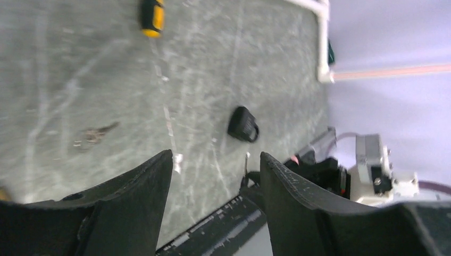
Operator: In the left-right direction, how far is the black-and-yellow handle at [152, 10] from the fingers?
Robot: Best guess: 88 millimetres to the left.
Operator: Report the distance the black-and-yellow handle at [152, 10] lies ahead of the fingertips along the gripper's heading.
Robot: About 219 millimetres along the axis.
